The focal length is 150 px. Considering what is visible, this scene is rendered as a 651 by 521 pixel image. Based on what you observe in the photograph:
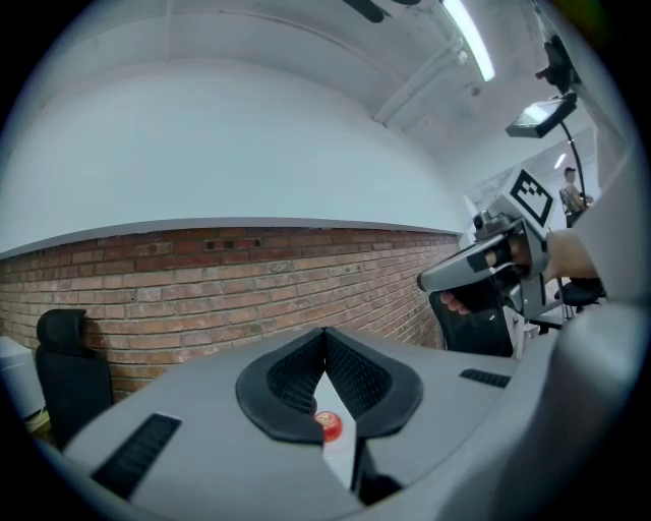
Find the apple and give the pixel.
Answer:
(330,427)

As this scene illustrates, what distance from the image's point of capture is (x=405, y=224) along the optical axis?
3.346 ft

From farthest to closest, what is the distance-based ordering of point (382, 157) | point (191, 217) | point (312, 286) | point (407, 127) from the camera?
point (407, 127) > point (382, 157) > point (312, 286) > point (191, 217)

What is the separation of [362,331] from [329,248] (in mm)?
493

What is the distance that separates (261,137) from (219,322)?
0.829 meters

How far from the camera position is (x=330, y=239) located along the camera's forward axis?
0.824 m

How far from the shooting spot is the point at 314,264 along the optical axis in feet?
2.449

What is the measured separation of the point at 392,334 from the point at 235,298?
0.933 meters

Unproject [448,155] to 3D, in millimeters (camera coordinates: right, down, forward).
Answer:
(2505, -2075, 2240)

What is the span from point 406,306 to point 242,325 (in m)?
1.057

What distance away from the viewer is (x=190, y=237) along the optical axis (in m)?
0.498

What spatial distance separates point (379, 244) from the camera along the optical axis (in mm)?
1026

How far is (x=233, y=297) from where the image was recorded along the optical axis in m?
0.538

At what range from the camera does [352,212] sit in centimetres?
76.3

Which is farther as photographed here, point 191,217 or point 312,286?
point 312,286

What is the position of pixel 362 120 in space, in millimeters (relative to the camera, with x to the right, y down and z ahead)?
(388, -1373, 1205)

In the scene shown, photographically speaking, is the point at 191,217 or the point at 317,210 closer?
the point at 191,217

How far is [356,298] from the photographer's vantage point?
2.686ft
